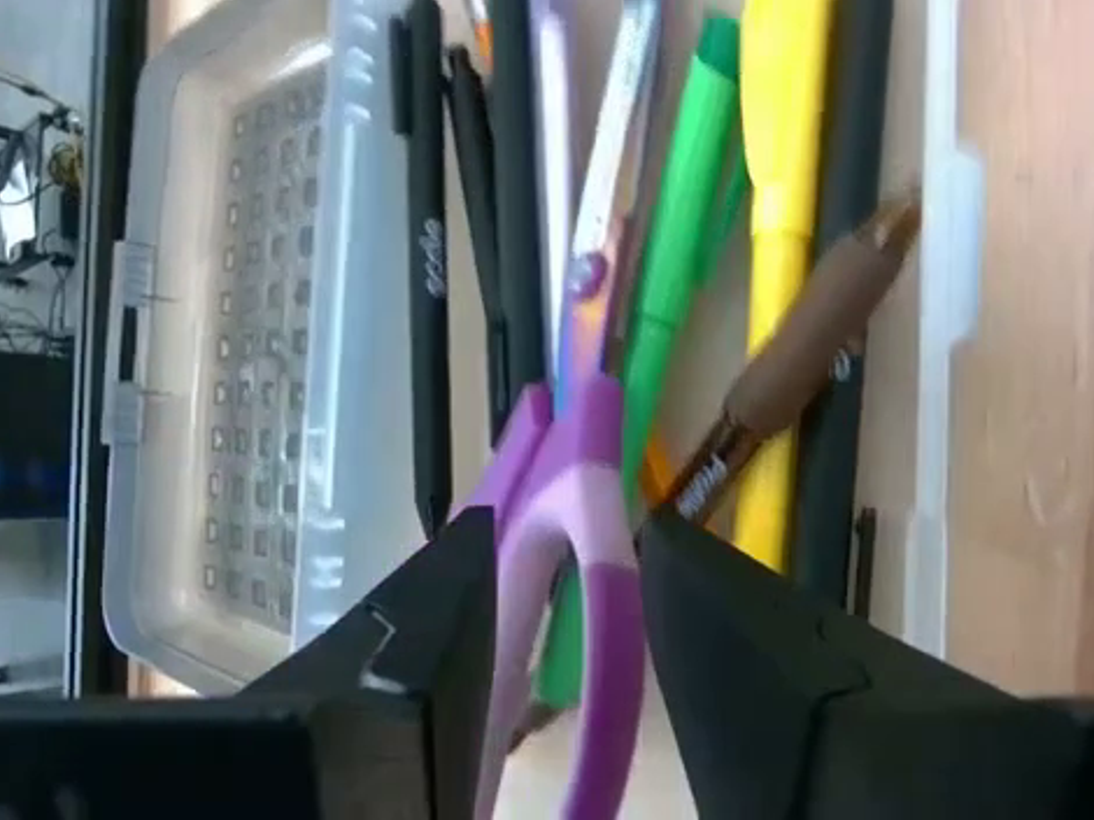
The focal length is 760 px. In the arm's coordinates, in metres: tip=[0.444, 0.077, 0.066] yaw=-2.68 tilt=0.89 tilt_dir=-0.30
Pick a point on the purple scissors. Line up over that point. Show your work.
Purple scissors: at (564, 541)
Where the gripper would land: (587, 540)
Offset right in the image ≈ -0.010 m
Offset up in the image ≈ 0.000 m
Image right, in the arm's axes = (cos(yaw), sin(yaw)) = (cos(-2.68), sin(-2.68)) = (-0.895, -0.445)
Image up, in the arm's axes = (-sin(yaw), cos(yaw)) = (0.445, -0.895)
Move = offset right * image right + offset up * image up = -0.010 * (-0.895, -0.445) + 0.000 * (0.445, -0.895) = (0.009, 0.004) m
Target = tip + move = (0.444, 0.077) + (0.009, 0.004) = (0.453, 0.081) m
Length of the move = sqrt(0.009^2 + 0.004^2) = 0.010 m
Lined up before moving (within 0.02 m)? 0.010 < 0.02, so yes
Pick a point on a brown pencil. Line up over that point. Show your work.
Brown pencil: at (785, 378)
Where the gripper would land: (587, 540)
Offset right in the image ≈ 0.021 m
Offset up in the image ≈ 0.026 m
Image right, in the arm's axes = (cos(yaw), sin(yaw)) = (cos(-2.68), sin(-2.68)) = (-0.895, -0.445)
Image up, in the arm's axes = (-sin(yaw), cos(yaw)) = (0.445, -0.895)
Move = offset right * image right + offset up * image up = 0.021 * (-0.895, -0.445) + 0.026 * (0.445, -0.895) = (-0.007, -0.033) m
Target = tip + move = (0.444, 0.077) + (-0.007, -0.033) = (0.437, 0.044) m
Length of the move = sqrt((-0.007)^2 + (-0.033)^2) = 0.034 m
Lined up before moving (within 0.02 m)? 0.034 >= 0.02, so no
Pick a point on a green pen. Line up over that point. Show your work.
Green pen: at (680, 238)
Where the gripper would land: (587, 540)
Offset right in the image ≈ 0.003 m
Offset up in the image ≈ 0.056 m
Image right, in the arm's axes = (cos(yaw), sin(yaw)) = (cos(-2.68), sin(-2.68)) = (-0.895, -0.445)
Image up, in the arm's axes = (-sin(yaw), cos(yaw)) = (0.445, -0.895)
Move = offset right * image right + offset up * image up = 0.003 * (-0.895, -0.445) + 0.056 * (0.445, -0.895) = (0.022, -0.051) m
Target = tip + move = (0.444, 0.077) + (0.022, -0.051) = (0.466, 0.026) m
Length of the move = sqrt(0.022^2 + (-0.051)^2) = 0.056 m
Lined up before moving (within 0.02 m)? 0.056 >= 0.02, so no
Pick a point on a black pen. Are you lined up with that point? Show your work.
Black pen: at (429, 285)
Where the gripper would land: (587, 540)
Offset right in the image ≈ -0.063 m
Offset up in the image ≈ 0.065 m
Image right, in the arm's axes = (cos(yaw), sin(yaw)) = (cos(-2.68), sin(-2.68)) = (-0.895, -0.445)
Image up, in the arm's axes = (-sin(yaw), cos(yaw)) = (0.445, -0.895)
Move = offset right * image right + offset up * image up = -0.063 * (-0.895, -0.445) + 0.065 * (0.445, -0.895) = (0.085, -0.030) m
Target = tip + move = (0.444, 0.077) + (0.085, -0.030) = (0.529, 0.047) m
Length of the move = sqrt(0.085^2 + (-0.030)^2) = 0.090 m
Lined up (within 0.02 m)? 0.090 >= 0.02, so no
